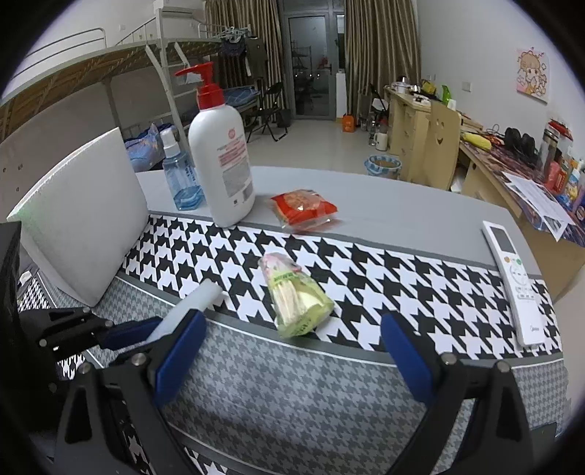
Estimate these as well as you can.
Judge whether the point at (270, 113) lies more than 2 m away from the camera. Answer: yes
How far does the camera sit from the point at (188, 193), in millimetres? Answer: 299 mm
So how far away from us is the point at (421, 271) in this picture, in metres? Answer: 0.206 m
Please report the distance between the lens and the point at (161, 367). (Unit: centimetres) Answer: 6.3 cm
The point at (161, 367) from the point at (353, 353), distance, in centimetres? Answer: 14.0 cm
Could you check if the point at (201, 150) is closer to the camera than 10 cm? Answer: no
